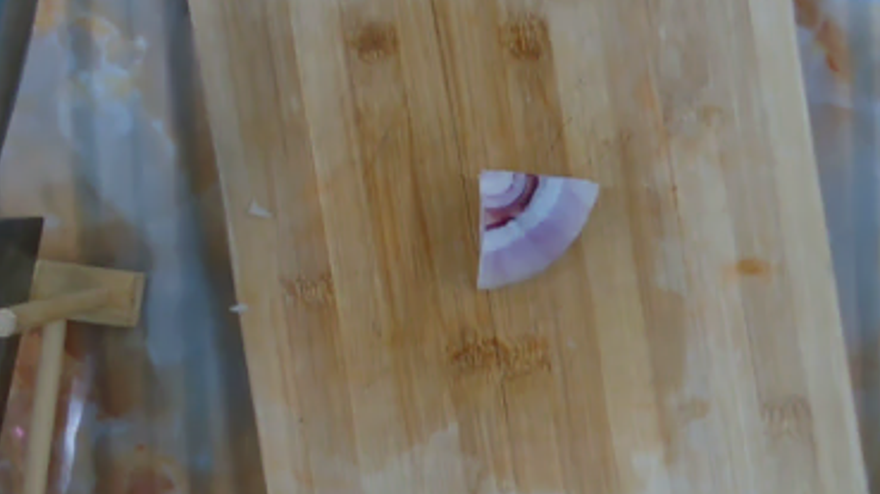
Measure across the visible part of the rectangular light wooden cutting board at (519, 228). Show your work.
Physical size ≈ 23.5 cm
Edge pixels: (236, 272), (816, 183)
Size in the image = √((816 − 236)² + (272 − 183)²) = 587 px
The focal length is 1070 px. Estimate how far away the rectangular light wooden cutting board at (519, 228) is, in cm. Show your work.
Distance from the camera = focal length × physical size / size in the image = 1070 × 23.5 / 587 = 42.8 cm
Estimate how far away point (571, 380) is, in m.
0.43
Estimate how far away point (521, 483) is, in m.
0.43
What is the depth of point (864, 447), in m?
0.45
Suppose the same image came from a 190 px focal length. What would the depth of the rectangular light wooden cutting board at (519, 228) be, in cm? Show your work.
Distance from the camera = focal length × physical size / size in the image = 190 × 23.5 / 587 = 7.6 cm
